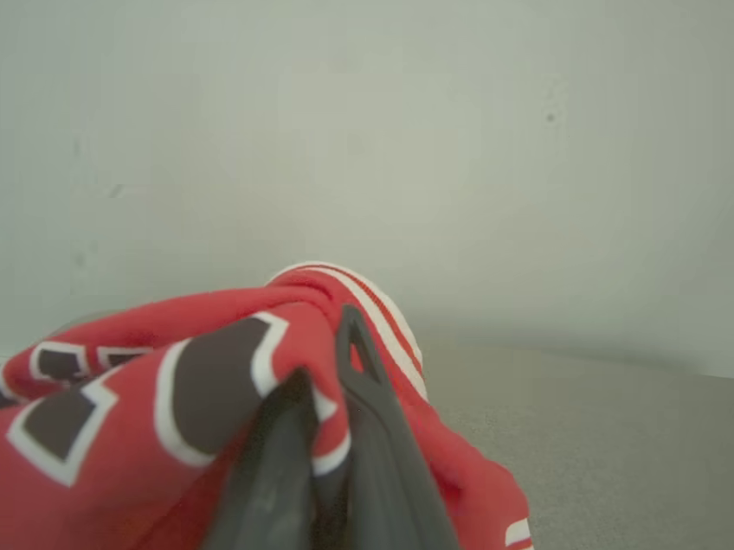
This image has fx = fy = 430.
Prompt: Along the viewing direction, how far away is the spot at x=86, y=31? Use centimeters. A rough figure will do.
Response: Depth: 30 cm.

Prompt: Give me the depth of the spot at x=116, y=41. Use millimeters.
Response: Around 304 mm.

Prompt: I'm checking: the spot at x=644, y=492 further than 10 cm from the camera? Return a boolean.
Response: True

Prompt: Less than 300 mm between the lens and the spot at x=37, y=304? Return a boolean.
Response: False

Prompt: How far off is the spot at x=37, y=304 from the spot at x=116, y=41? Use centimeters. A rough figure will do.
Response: Roughly 30 cm.

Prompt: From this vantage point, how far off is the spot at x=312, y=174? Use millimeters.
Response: Its depth is about 386 mm.

